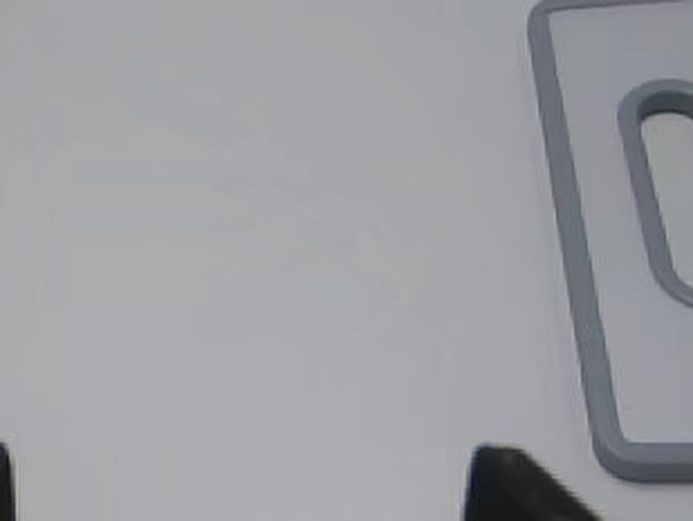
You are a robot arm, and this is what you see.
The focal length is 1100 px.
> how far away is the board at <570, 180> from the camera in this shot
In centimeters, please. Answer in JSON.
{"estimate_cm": 44.0}
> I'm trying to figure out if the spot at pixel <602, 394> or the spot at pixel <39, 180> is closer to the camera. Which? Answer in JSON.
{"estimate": "spot at pixel <602, 394>"}
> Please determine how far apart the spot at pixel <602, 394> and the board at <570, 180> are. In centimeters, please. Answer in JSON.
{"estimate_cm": 9.6}
